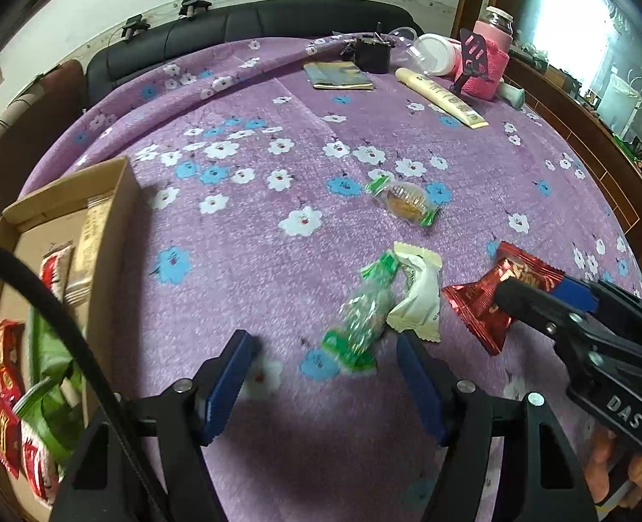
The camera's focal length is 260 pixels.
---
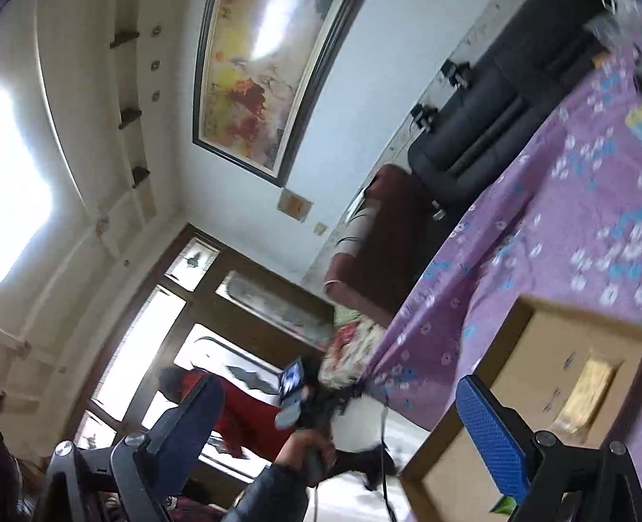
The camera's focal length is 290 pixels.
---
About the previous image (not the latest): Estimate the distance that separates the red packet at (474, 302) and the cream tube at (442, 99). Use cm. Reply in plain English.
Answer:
About 28 centimetres, straight-line.
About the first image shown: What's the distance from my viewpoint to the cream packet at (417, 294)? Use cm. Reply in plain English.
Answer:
Maybe 13 centimetres.
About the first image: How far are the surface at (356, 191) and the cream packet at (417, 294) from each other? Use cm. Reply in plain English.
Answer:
approx 9 centimetres
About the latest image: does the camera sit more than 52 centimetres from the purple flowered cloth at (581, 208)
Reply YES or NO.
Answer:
NO
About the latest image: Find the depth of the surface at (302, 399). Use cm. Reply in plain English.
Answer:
Roughly 40 centimetres.
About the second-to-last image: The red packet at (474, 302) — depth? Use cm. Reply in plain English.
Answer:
Its depth is about 13 centimetres.
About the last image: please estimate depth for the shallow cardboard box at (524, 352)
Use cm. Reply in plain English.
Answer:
Around 28 centimetres.
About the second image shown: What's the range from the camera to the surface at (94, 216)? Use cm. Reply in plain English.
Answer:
Roughly 200 centimetres from the viewpoint.
